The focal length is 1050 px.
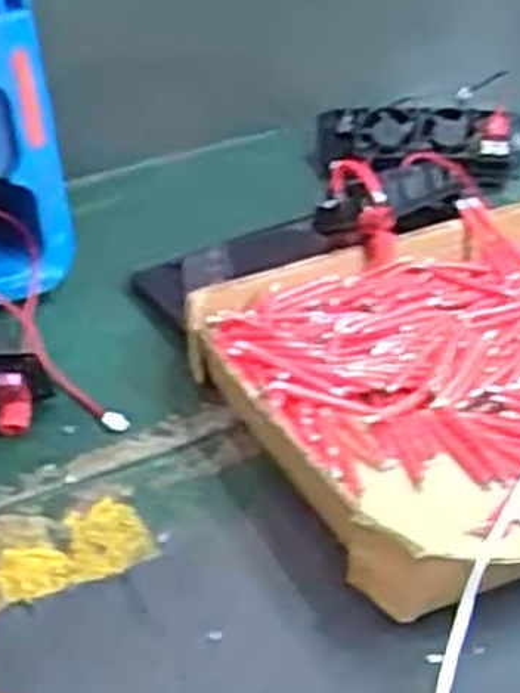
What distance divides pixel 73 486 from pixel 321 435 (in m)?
0.118

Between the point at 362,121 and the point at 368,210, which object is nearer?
the point at 368,210

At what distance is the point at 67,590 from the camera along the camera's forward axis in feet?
1.410

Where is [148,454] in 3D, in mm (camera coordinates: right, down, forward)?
(-54, 53, 504)

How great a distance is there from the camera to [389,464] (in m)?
0.475

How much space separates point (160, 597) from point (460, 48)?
3.640 ft

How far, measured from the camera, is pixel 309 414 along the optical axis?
19.41 inches

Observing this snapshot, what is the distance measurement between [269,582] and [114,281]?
0.841ft

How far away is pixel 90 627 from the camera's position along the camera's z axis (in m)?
0.413

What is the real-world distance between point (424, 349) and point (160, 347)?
0.465 feet

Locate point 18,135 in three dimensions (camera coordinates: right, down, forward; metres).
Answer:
(-0.128, -0.111, 0.566)

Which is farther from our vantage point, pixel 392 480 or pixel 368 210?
pixel 368 210

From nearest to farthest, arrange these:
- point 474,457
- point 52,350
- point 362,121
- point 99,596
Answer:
point 99,596 < point 474,457 < point 52,350 < point 362,121

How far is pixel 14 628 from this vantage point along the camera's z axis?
41.1 centimetres

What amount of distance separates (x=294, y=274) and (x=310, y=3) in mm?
932

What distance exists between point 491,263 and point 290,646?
0.931 ft

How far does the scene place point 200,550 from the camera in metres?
0.449

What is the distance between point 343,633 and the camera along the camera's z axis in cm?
41.1

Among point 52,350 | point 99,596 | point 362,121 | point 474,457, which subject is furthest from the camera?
point 362,121

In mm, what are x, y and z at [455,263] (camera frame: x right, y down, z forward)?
(111, -46, 596)

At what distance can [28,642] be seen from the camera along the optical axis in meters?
0.406

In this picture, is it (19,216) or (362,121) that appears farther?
(362,121)

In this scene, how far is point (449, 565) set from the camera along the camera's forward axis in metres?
0.383
